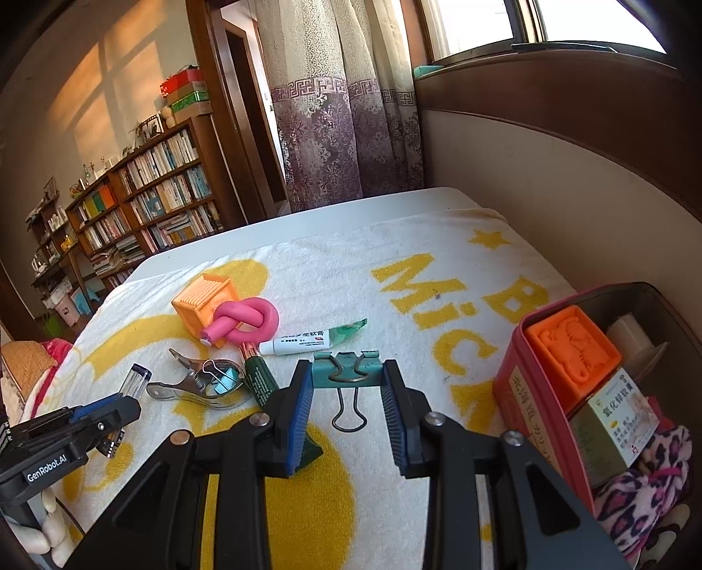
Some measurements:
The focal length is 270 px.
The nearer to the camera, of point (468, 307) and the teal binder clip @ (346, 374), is the teal binder clip @ (346, 374).
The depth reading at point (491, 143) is 0.36 metres.
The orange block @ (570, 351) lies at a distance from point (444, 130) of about 0.65 metres.
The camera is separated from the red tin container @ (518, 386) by 0.12 metres.
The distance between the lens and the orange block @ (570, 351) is 0.10 metres.
